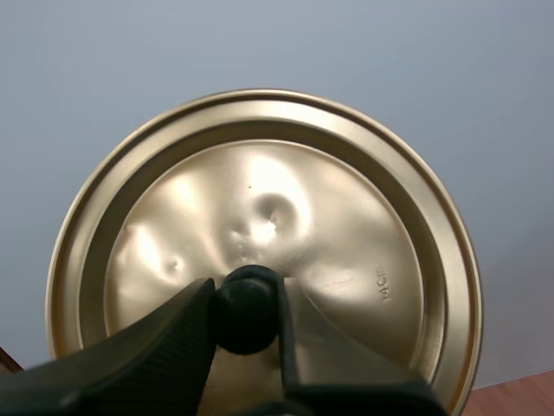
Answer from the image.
What's the spatial distance between the lid @ (x=346, y=260) and pixel (x=207, y=222)?

64 millimetres

What's the spatial distance between pixel (x=345, y=61) and pixel (x=87, y=242)?

295 millimetres

What's the spatial distance between pixel (x=180, y=222) and pixel (x=31, y=221)?

345 millimetres

What's the spatial distance between pixel (x=255, y=54) and pixel (x=332, y=228)?

252 millimetres

How far into the scene is the lid @ (x=346, y=260), counting from the camera?

147 millimetres

